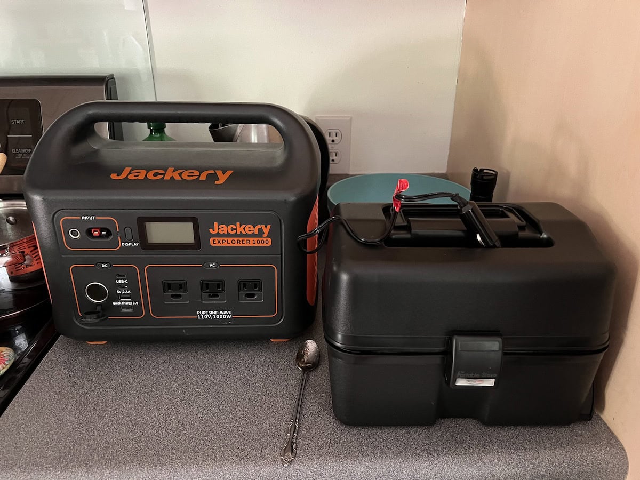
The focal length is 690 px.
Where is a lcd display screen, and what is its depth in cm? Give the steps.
Pixel: (168, 233)
Opposite edges: (138, 231), (199, 234)
Apparent size = √((199 − 138)² + (234 − 231)²) = 61 px
Physical size ≈ 6.6 cm
Depth = focal length × physical size / apparent size = 690 × 6.6 / 61 = 74.7 cm
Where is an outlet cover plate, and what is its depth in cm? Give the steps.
Pixel: (338, 140)
Opposite edges: (332, 115), (344, 173)
Apparent size = √((344 − 332)² + (173 − 115)²) = 59 px
Physical size ≈ 10.4 cm
Depth = focal length × physical size / apparent size = 690 × 10.4 / 59 = 121.6 cm
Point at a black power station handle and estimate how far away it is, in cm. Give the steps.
Pixel: (185, 114)
Opposite edges: (61, 116), (308, 127)
Apparent size = √((308 − 61)² + (127 − 116)²) = 247 px
Physical size ≈ 27.7 cm
Depth = focal length × physical size / apparent size = 690 × 27.7 / 247 = 77.4 cm
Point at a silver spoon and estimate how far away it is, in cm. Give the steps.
Pixel: (304, 365)
Opposite edges: (285, 465), (311, 340)
Apparent size = √((311 − 285)² + (465 − 340)²) = 128 px
Physical size ≈ 14.6 cm
Depth = focal length × physical size / apparent size = 690 × 14.6 / 128 = 78.7 cm
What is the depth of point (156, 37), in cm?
112.9
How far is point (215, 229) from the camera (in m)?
0.737
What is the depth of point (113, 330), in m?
0.786
